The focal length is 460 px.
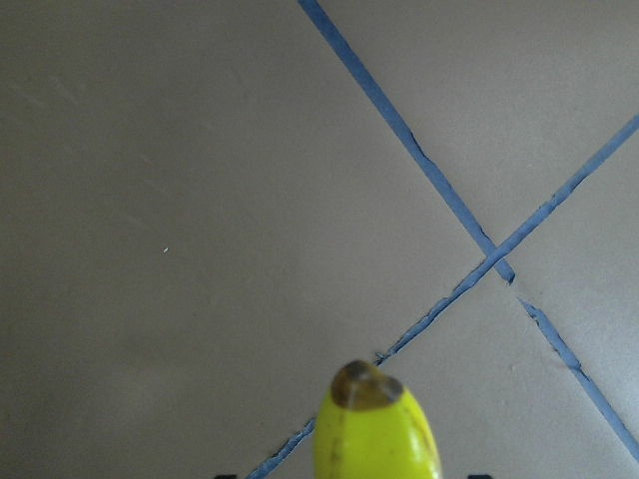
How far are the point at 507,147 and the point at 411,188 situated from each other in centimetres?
7.7

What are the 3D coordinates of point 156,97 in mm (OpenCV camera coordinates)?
(-97, -86, 275)

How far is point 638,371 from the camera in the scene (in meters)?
0.388

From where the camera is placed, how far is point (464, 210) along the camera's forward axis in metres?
0.330

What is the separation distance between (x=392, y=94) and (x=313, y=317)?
0.521 ft

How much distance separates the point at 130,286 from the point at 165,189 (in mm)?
65

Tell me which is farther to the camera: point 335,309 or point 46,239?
point 335,309

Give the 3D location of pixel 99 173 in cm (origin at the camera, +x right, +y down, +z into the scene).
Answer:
(-13.0, -4.1, 27.4)

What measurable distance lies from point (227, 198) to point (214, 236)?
25 mm

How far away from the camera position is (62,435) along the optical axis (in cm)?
29.2

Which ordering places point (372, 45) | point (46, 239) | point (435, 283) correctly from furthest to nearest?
point (435, 283) > point (372, 45) > point (46, 239)

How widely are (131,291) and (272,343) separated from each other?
0.096 metres

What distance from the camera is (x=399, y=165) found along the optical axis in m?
0.314

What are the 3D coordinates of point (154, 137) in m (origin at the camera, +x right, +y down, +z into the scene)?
(-0.099, -0.063, 0.278)

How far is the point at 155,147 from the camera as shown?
0.916ft

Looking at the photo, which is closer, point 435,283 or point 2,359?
point 2,359

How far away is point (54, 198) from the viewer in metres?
0.271

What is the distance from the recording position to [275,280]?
1.009 feet

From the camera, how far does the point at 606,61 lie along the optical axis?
0.338m

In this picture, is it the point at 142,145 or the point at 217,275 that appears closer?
the point at 142,145

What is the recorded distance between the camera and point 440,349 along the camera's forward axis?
1.125ft

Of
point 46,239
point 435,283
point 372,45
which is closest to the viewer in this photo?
point 46,239

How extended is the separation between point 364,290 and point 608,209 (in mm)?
203
